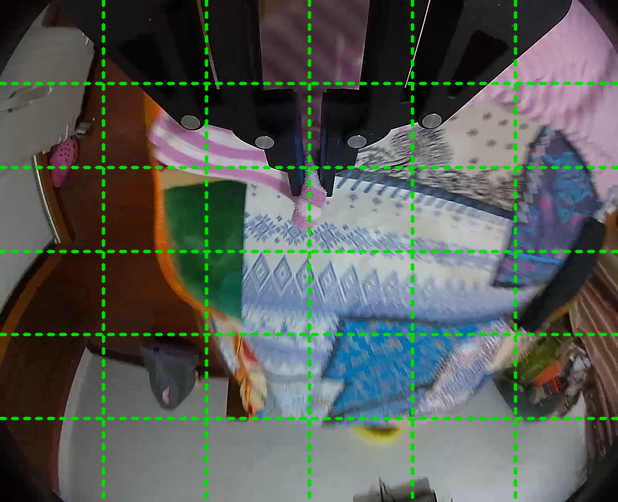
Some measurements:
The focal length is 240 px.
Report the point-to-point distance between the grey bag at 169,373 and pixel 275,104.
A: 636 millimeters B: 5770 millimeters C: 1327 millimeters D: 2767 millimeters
C: 1327 millimeters
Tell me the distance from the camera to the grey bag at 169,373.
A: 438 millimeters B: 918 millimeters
B: 918 millimeters
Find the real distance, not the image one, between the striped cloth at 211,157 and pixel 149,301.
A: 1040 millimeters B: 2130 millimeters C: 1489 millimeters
A: 1040 millimeters
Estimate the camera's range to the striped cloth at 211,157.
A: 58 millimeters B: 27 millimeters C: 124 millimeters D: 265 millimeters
C: 124 millimeters
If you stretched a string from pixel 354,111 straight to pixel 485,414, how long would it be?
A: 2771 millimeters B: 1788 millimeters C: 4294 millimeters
B: 1788 millimeters
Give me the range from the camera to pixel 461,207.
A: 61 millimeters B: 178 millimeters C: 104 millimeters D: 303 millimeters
B: 178 millimeters
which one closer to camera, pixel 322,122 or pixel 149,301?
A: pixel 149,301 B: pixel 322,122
B: pixel 322,122
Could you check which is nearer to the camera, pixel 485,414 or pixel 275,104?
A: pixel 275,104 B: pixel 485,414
A: pixel 275,104
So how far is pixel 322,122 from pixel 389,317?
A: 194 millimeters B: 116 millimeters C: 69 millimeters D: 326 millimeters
A: 194 millimeters
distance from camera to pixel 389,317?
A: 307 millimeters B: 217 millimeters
B: 217 millimeters
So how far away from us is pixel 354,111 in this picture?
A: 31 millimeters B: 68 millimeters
B: 68 millimeters
